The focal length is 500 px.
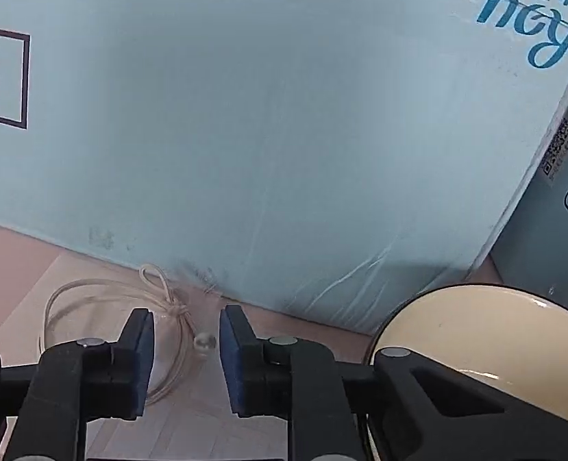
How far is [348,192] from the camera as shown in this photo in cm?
17.9

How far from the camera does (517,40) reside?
0.467ft

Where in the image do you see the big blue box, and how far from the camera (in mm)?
(198,48), 152 mm

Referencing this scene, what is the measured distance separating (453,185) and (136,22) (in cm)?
12.0

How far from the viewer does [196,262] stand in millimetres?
198

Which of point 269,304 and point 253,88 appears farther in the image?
point 269,304

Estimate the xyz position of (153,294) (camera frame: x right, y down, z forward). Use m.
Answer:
(-0.046, 0.023, 0.178)

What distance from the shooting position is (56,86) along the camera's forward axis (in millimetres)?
161

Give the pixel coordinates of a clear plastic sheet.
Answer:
[31, 314]

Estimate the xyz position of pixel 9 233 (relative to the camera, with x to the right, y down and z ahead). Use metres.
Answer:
(-0.100, 0.002, 0.170)

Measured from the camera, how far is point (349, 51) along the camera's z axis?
15.0cm

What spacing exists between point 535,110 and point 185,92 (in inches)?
4.68

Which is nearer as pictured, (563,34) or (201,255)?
(563,34)

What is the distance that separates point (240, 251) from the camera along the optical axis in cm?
19.5

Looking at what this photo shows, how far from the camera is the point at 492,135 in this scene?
0.531 ft

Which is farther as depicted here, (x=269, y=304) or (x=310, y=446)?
(x=269, y=304)

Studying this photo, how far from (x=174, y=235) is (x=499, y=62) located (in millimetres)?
133

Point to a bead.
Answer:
[201,343]

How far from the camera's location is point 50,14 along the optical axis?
0.146 metres

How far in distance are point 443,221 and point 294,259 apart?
0.058 meters
